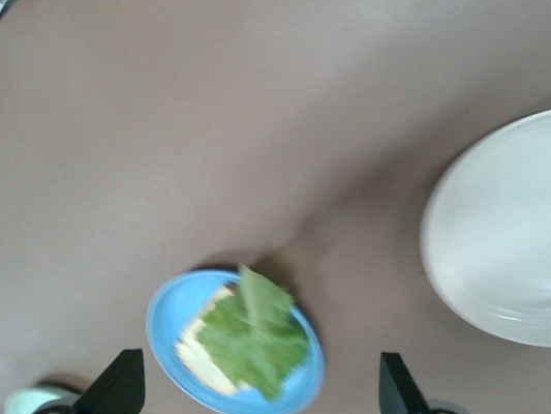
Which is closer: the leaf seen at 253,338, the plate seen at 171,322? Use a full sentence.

Depth-wise, of the leaf seen at 253,338 and the plate seen at 171,322, the nearer is the leaf.

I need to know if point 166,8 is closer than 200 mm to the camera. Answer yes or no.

no

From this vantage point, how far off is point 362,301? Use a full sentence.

In this image, the depth of point 362,301 is roughly 390 mm.

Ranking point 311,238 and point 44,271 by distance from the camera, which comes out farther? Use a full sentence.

Of point 311,238 and point 44,271, the one with the larger depth is point 44,271.

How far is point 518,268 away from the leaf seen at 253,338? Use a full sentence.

From point 518,268 to the leaf seen at 253,338 it is 247 mm.

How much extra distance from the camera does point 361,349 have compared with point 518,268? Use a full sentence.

The depth of point 361,349 exceeds that of point 518,268 by 85 mm.

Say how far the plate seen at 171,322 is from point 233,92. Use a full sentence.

As the crow flies, the plate seen at 171,322 to point 233,92 is 268 mm.

